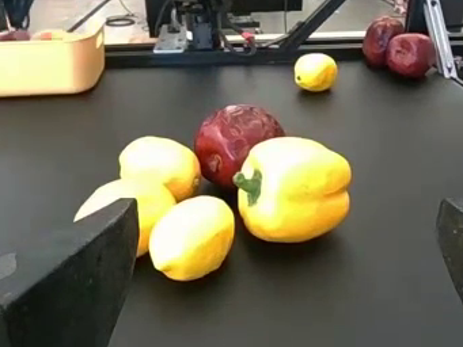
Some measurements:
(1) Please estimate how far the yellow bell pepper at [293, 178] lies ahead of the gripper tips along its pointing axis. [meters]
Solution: 0.178
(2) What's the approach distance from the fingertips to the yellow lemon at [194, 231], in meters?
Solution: 0.154
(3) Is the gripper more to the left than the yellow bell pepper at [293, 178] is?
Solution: yep
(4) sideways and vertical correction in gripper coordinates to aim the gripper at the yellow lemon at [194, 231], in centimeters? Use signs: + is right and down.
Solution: (-4.8, 9.9)
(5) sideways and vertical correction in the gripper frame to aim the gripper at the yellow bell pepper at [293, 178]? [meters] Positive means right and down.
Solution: (0.019, 0.072)
